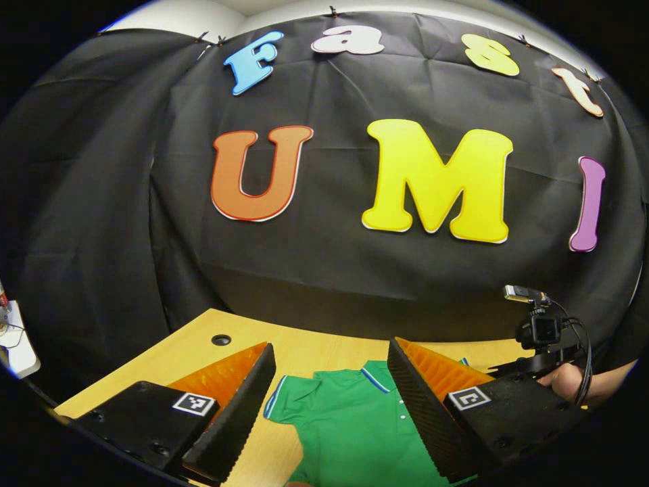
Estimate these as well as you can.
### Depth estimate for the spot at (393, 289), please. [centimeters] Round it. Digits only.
44

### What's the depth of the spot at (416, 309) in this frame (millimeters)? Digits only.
441

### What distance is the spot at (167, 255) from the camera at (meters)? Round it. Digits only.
0.58

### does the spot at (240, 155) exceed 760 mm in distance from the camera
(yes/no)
no

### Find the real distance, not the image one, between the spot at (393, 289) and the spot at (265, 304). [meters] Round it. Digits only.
0.33

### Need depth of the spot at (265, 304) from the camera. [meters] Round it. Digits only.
0.54

